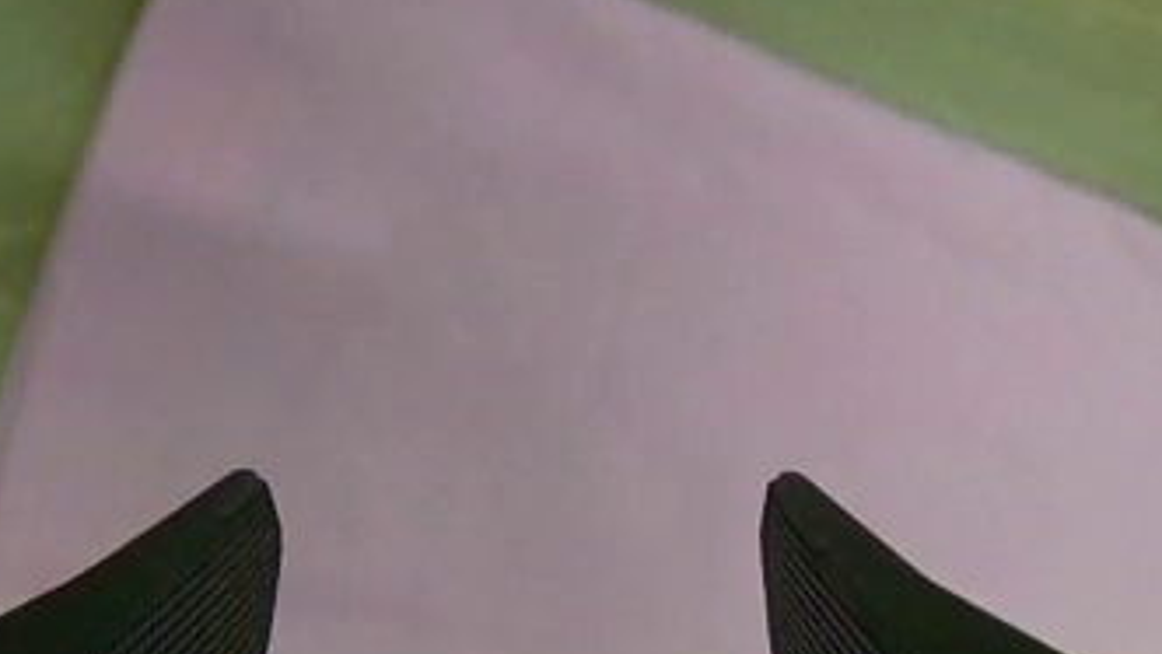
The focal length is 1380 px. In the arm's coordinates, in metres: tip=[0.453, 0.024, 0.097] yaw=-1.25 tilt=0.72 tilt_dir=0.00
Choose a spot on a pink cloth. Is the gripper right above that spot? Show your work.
Pink cloth: at (446, 236)
Where the gripper would land: (400, 359)
Offset right in the image ≈ 0.008 m
Offset up in the image ≈ 0.020 m
Image right, in the arm's axes = (cos(yaw), sin(yaw)) = (cos(-1.25), sin(-1.25)) = (0.315, -0.949)
Image up, in the arm's axes = (-sin(yaw), cos(yaw)) = (0.949, 0.315)
Move = offset right * image right + offset up * image up = 0.008 * (0.315, -0.949) + 0.020 * (0.949, 0.315) = (0.022, -0.001) m
Target = tip + move = (0.453, 0.024) + (0.022, -0.001) = (0.475, 0.023) m
Distance to move = sqrt(0.022^2 + (-0.001)^2) = 0.022 m
Lined up (within 0.02 m)? 0.022 >= 0.02, so no
